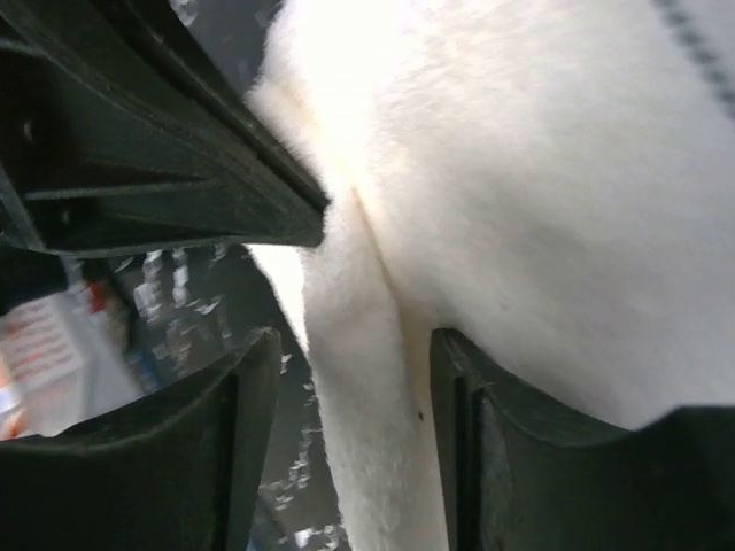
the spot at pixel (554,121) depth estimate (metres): 0.104
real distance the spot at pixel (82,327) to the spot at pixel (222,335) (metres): 0.420
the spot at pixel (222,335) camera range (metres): 0.287
